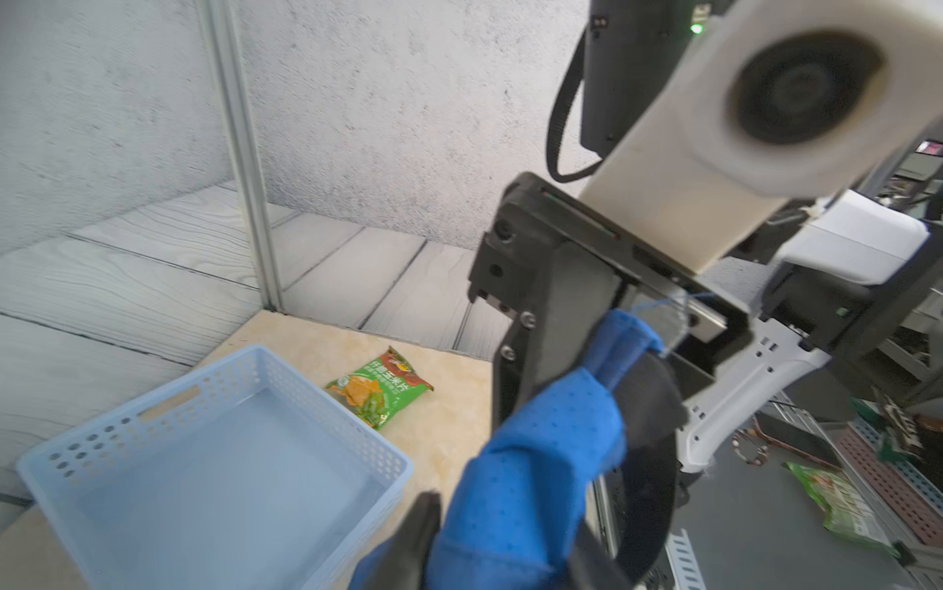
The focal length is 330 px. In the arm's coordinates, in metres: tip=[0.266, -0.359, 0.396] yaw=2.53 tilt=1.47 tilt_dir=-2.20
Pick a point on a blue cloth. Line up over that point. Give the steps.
Blue cloth: at (571, 431)
Where the gripper would land: below the image
Error right in the image ≈ 0.012 m
Error up in the image ≈ -0.007 m (as if seen from straight overhead; perspective puts the point's pixel above the landing spot)
Image right, in the arm's axes = (cos(yaw), sin(yaw)) = (cos(2.53), sin(2.53)) = (-0.819, 0.574)
Image up, in the arm's axes = (-sin(yaw), cos(yaw)) = (-0.574, -0.819)
Move = error right × image right + error up × image up = 0.012 × (-0.819, 0.574) + (-0.007) × (-0.574, -0.819) = (-0.006, 0.013) m
Goal = tip + move = (0.266, -0.359) + (-0.006, 0.013) = (0.260, -0.346) m
Distance to move = √((-0.006)² + 0.013²) = 0.014 m
Lined up already (within 0.02 m)? 0.014 < 0.02, so yes
